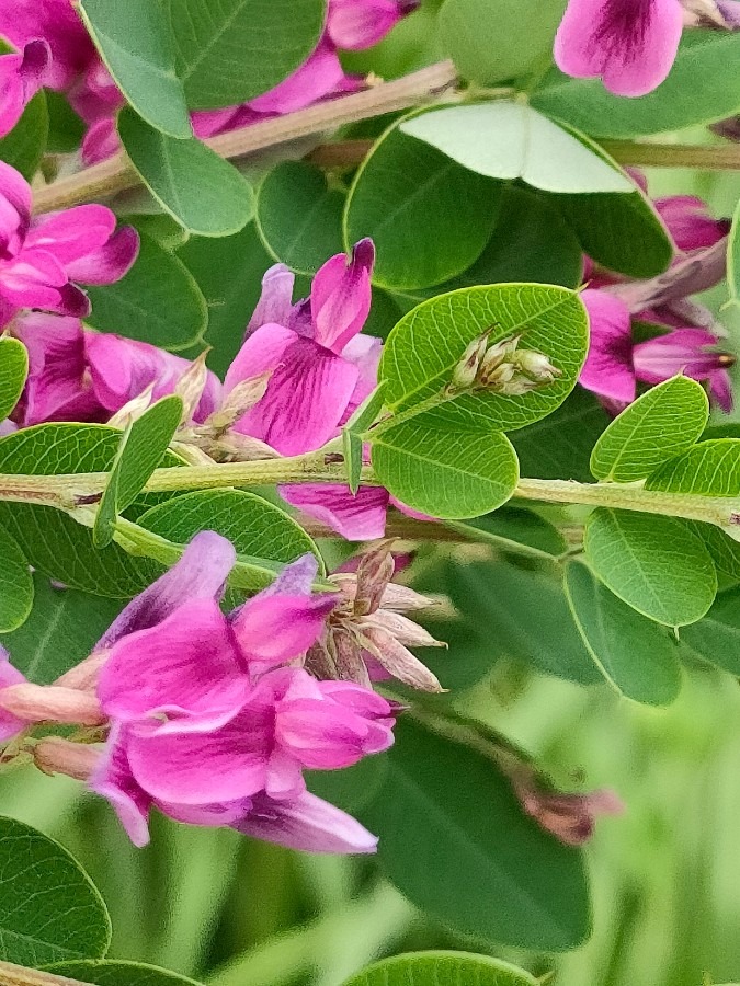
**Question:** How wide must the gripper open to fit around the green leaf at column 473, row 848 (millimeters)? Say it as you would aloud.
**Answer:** Ten millimetres.

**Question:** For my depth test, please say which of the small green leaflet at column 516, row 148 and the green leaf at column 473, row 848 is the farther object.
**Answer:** The green leaf.

